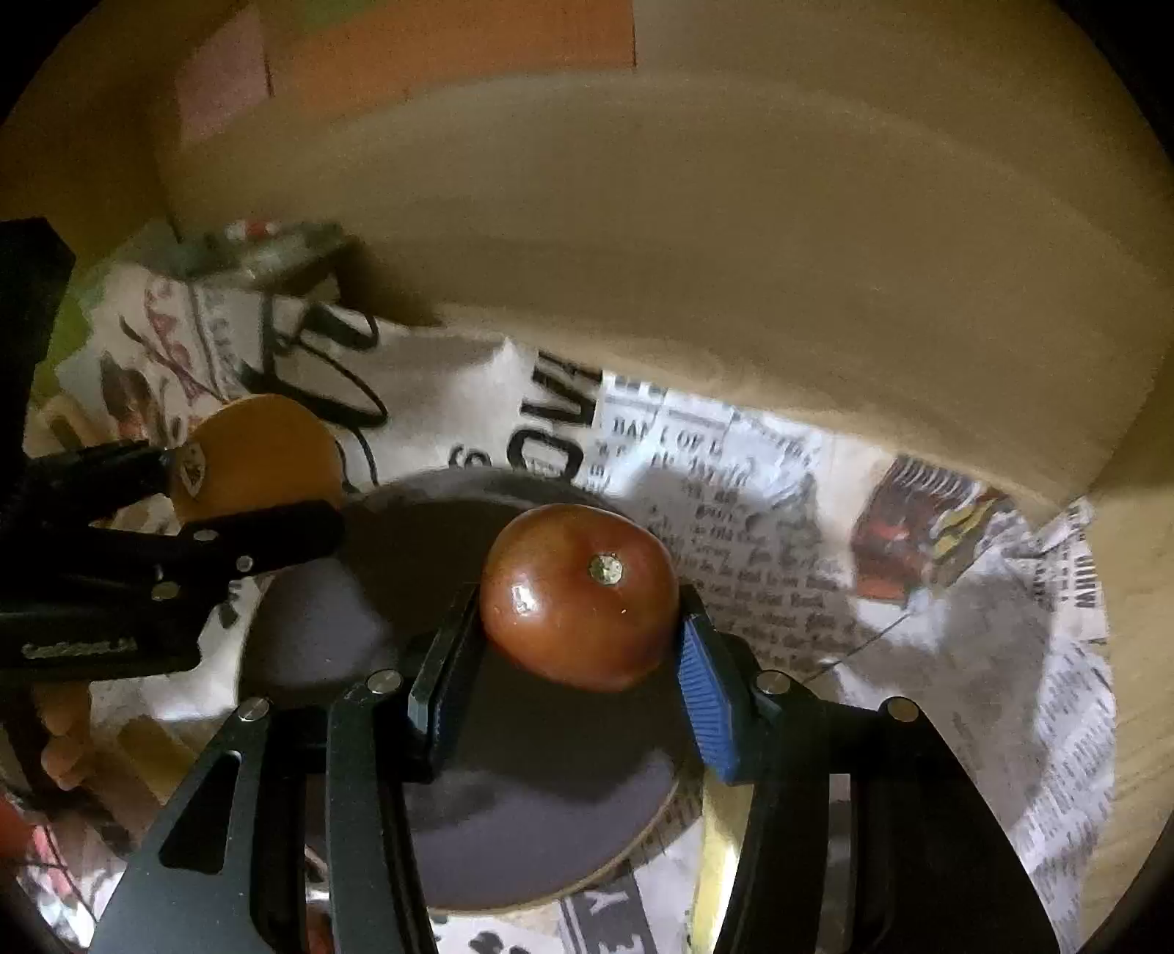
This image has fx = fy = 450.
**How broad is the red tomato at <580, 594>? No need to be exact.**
~5 centimetres

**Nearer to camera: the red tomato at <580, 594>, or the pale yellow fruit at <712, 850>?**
the red tomato

